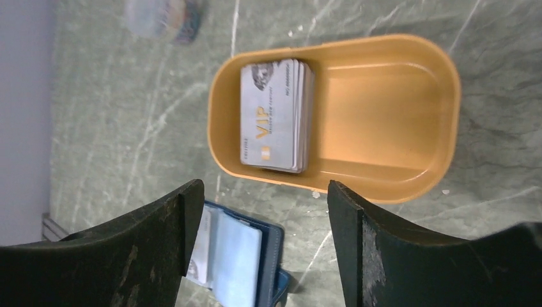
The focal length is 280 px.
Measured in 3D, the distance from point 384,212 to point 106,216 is 492 millimetres.
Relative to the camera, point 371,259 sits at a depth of 82 millimetres.
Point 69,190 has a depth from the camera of 541 millimetres.
